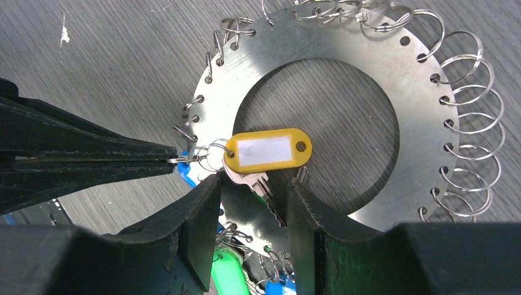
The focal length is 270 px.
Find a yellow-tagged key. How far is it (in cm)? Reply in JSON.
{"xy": [268, 150], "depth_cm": 14.3}
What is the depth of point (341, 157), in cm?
14.6
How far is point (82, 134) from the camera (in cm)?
10.4
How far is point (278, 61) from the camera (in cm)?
14.5
